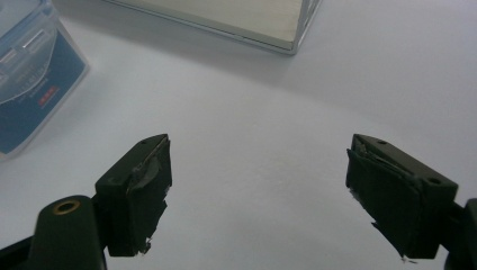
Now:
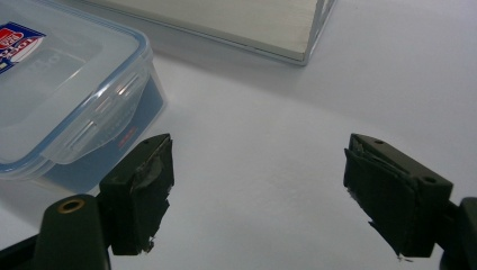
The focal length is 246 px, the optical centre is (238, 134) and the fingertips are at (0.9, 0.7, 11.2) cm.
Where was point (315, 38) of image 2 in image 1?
[304, 27]
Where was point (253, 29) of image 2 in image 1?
[240, 17]
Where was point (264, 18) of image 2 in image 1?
[252, 6]
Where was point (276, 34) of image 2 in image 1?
[264, 22]
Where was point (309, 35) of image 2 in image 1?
[298, 23]
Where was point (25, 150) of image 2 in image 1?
out of view
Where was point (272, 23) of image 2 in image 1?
[260, 10]
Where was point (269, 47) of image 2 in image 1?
[257, 36]
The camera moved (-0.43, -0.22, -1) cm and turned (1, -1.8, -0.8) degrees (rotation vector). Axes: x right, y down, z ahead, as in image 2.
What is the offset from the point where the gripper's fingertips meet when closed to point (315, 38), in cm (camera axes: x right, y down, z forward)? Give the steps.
Match in image 1: (304, 27)
Lens distortion: small
With the camera's turn undone = (304, 27) rotated by (-1, 1.8, 0.8) degrees = (313, 32)
Parallax in y = 32 - 38 = -6 px, too small to triangulate
Depth by eye ≈ 24.4 cm
Right of the camera ≈ 7.8 cm
Down from the camera ≈ -9.6 cm
From the fingertips = (right, down, depth) - fingertips = (7.8, -9.6, 24.4) - (0.9, 0.7, 11.2) = (6.9, -10.3, 13.2) cm
Between the fingers? no
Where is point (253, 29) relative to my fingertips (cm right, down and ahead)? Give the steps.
Match in image 1: (240, 17)
Lens distortion: small
With the camera's turn undone = (240, 17) rotated by (-1, 1.8, 0.8) degrees = (249, 22)
Parallax in y = 22 - 29 = -7 px, too small to triangulate
Depth by eye ≈ 25.3 cm
Right of the camera = (x - centre x) × depth / focal length = (253 - 238) × 25.3 / 246 = 1.5 cm
Down from the camera = (y - centre y) × depth / focal length = (29 - 134) × 25.3 / 246 = -10.8 cm
From the fingertips = (right, down, depth) - fingertips = (1.5, -10.8, 25.3) - (0.9, 0.7, 11.2) = (0.6, -11.5, 14.1) cm
Between the fingers? no
